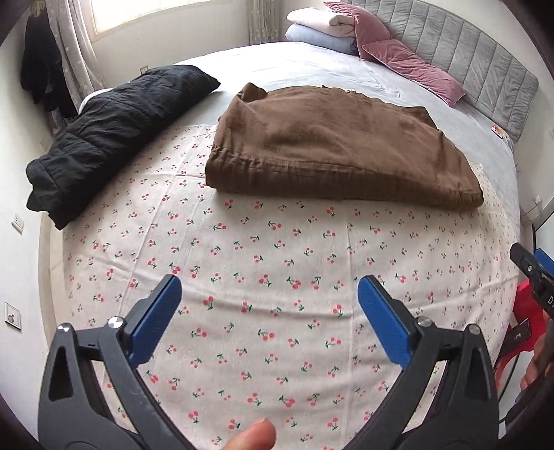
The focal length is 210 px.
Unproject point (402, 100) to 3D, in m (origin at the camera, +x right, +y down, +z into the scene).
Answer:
(0.524, -0.463, 0.618)

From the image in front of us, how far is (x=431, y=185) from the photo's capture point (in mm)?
291

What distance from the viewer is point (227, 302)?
0.233 metres

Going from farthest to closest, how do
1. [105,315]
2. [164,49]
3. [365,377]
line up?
[164,49]
[105,315]
[365,377]

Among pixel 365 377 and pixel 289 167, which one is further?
pixel 289 167

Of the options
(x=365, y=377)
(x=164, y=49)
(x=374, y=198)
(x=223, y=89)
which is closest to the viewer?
(x=365, y=377)

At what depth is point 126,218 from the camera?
29.2 centimetres

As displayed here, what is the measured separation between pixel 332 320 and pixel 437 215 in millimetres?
285

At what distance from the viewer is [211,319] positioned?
0.723ft

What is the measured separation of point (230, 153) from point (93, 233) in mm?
268

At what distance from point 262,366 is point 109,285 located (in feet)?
0.737

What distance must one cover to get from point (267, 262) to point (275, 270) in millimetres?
15

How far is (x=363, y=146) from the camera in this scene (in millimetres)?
333

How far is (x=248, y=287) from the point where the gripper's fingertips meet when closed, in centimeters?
12.6

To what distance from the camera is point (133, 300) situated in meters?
0.219

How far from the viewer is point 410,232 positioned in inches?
11.41

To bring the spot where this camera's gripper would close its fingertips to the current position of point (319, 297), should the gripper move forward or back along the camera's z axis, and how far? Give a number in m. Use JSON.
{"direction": "forward", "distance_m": 0.109}

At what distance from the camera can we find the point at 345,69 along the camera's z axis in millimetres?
780

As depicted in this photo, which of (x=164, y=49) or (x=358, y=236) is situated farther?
(x=164, y=49)

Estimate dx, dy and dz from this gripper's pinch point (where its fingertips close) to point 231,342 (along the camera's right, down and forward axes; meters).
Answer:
(-0.042, 0.103, 0.075)

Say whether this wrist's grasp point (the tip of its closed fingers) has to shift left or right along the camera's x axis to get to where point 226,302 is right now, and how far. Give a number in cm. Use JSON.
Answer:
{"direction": "left", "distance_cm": 5.0}

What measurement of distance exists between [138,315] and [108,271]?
0.236 meters

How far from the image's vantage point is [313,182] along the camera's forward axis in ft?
0.990

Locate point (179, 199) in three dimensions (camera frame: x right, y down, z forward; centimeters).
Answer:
(-14.2, -3.1, 31.8)

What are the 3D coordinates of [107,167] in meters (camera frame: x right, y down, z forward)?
(-0.310, -0.100, 0.316)

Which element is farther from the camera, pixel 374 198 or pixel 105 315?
pixel 374 198

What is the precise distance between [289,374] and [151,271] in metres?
0.212
